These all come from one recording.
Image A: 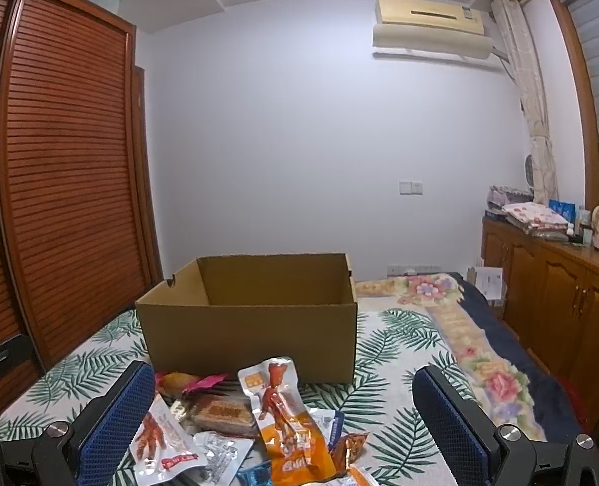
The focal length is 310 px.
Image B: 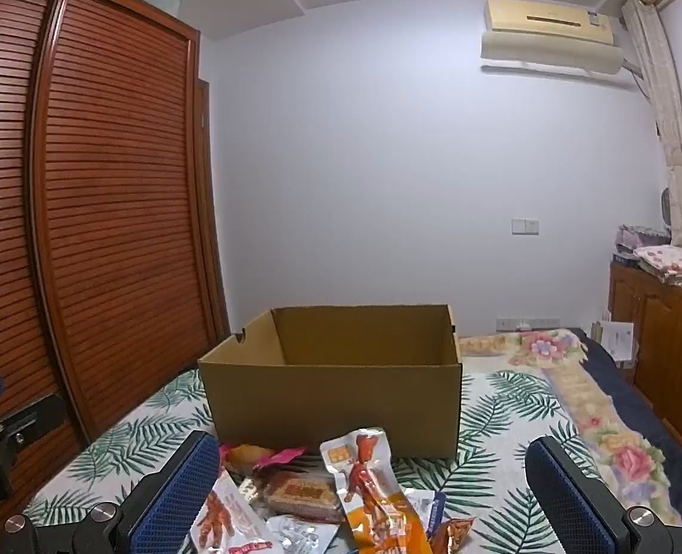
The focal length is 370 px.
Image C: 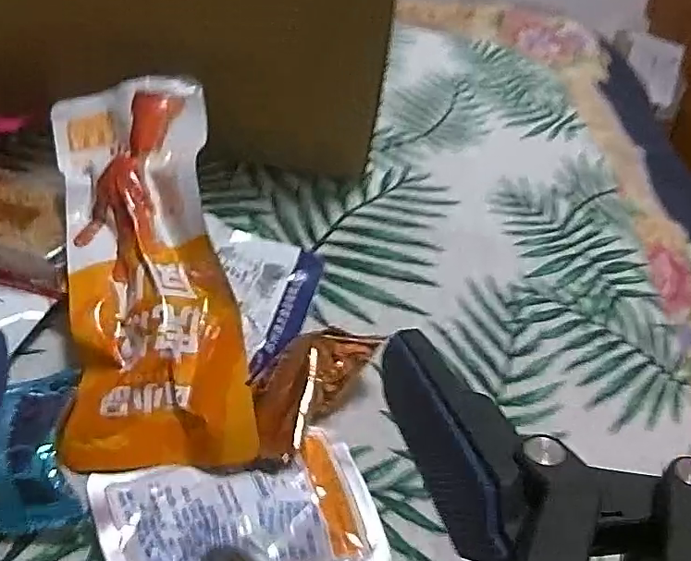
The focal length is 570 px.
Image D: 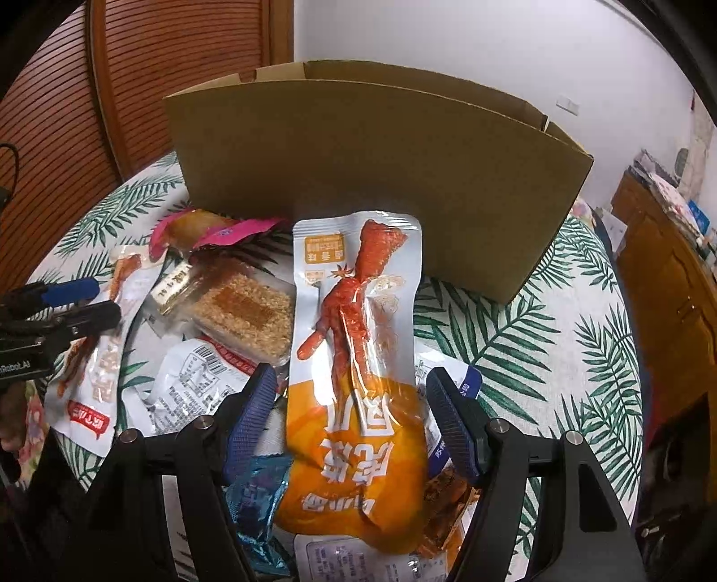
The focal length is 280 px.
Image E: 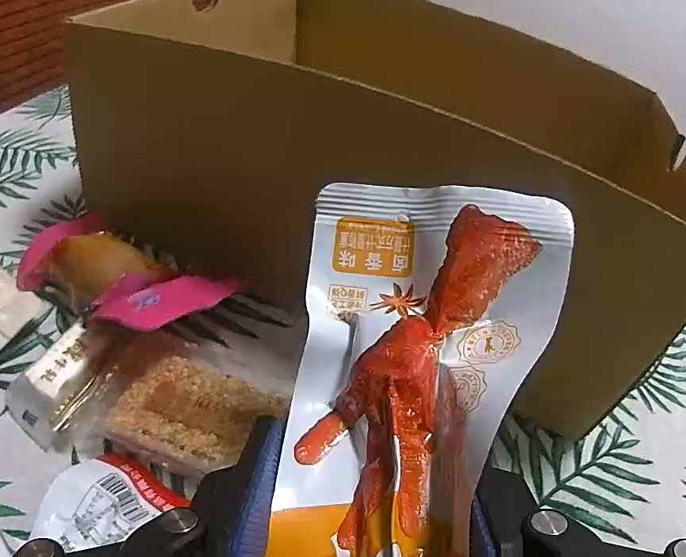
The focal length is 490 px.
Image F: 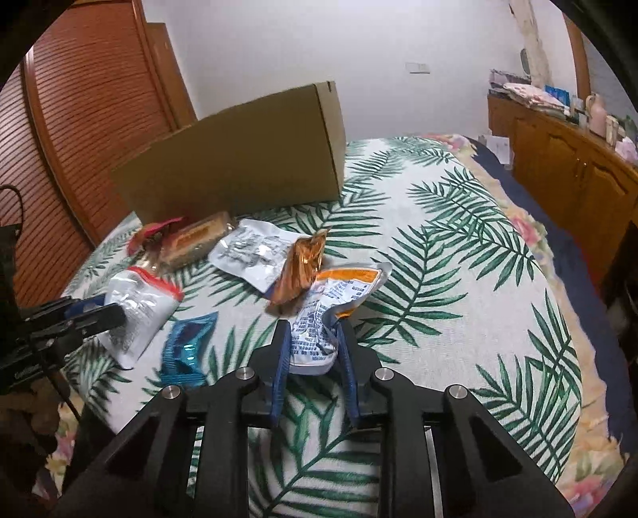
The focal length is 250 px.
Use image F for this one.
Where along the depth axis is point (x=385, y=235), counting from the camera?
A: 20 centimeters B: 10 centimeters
A
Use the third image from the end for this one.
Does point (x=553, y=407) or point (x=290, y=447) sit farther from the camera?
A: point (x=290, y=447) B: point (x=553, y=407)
B
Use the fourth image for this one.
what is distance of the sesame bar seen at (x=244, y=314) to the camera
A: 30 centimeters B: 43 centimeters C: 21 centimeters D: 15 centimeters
D
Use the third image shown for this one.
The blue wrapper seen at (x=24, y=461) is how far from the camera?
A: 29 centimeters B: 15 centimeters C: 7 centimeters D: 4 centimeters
B
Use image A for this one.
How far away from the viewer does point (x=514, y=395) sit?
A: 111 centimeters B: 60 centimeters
B
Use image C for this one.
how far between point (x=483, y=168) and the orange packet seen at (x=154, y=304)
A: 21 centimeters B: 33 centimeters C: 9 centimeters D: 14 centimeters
A
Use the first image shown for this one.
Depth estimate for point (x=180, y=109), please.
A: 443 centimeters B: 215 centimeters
B
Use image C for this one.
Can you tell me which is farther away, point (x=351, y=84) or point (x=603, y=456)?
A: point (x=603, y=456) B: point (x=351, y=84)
B
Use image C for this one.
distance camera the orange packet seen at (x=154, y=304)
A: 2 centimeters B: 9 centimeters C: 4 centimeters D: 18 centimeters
D
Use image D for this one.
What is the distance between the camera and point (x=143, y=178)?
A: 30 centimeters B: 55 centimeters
A
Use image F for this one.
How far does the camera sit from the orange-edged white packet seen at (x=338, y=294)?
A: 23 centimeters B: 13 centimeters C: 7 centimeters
B
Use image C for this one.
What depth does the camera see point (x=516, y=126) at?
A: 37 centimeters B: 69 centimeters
A
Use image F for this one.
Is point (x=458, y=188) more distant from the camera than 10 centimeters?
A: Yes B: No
A
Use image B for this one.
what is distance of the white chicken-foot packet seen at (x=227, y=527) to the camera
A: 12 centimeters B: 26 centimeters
B
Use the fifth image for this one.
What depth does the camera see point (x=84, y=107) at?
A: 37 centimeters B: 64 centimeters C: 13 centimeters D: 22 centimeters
D
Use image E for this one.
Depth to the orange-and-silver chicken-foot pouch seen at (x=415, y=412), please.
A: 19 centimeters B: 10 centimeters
B
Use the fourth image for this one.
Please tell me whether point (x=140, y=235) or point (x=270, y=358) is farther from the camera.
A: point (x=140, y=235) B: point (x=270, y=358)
A
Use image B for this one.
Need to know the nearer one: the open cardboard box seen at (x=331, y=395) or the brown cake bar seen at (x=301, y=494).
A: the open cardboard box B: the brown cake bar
B
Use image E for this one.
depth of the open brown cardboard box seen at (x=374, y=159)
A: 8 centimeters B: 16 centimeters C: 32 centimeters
B
